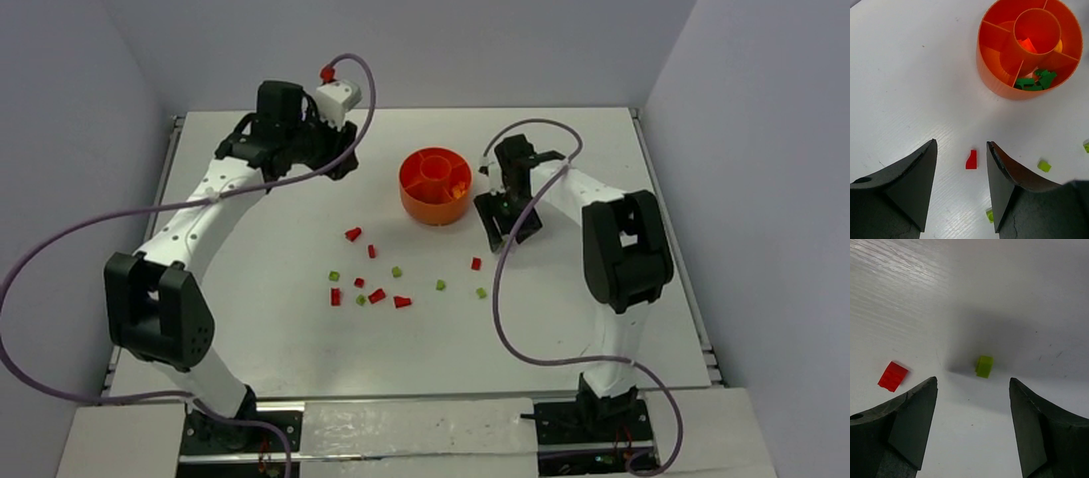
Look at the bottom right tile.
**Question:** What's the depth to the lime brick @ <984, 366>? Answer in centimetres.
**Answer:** 14.9 centimetres.

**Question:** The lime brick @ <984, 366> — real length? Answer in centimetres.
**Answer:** 1.8 centimetres.

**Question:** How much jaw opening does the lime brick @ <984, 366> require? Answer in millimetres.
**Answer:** 12 millimetres.

